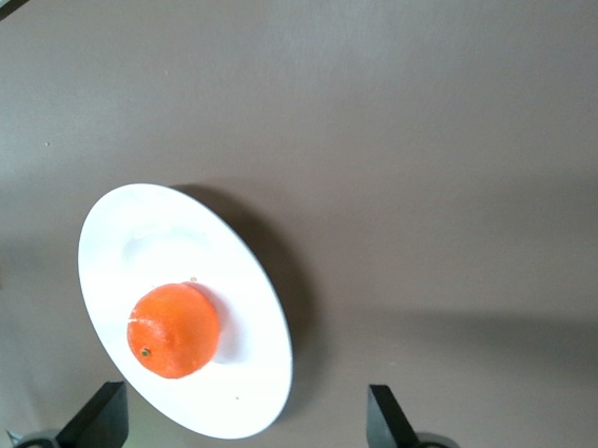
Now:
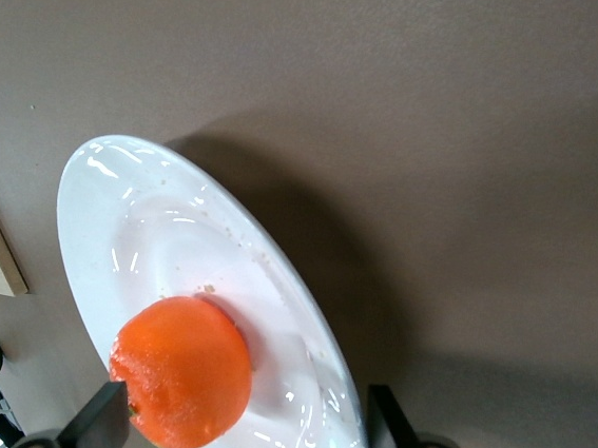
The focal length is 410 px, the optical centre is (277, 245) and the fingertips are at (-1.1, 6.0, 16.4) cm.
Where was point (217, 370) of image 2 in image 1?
[203, 327]
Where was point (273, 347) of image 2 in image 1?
[235, 315]
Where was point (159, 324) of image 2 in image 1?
[167, 298]
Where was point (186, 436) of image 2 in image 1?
[181, 366]
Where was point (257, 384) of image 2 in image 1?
[222, 339]
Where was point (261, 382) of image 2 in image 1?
[224, 338]
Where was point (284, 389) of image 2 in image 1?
[239, 341]
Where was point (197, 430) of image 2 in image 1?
[189, 363]
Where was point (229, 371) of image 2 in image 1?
[209, 329]
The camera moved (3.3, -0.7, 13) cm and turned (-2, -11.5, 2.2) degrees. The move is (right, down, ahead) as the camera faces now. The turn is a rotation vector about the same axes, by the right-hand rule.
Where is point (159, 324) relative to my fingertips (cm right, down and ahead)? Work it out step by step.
Match in image 1: (167, 298)
Lens distortion: small
Without the rotation = (167, 298) rotated by (2, 11.5, -2.2) degrees = (254, 284)
Disparity in x = 254 - 159 = 95 px
Pixels from centre = 254 - 277 = -23 px
Depth = (focal length * move right - pixels from centre * move ahead) / disparity = (410 * 3.3 - (-23) * 13) / 95 = (1353 - (-299)) / 95 = 1652 / 95 = 17.4 cm
Right of the camera = (x - centre x) * depth / focal length = (159 - 277) * 17.4 / 410 = -5.0 cm
Down from the camera = (y - centre y) * depth / focal length = (324 - 245) * 17.4 / 410 = 3.4 cm
Offset = (right, down, depth) - fingertips = (-5.0, 3.4, 17.4) - (-1.1, 6.0, 16.4) = (-3.9, -2.6, 1.0) cm
Between the fingers? no
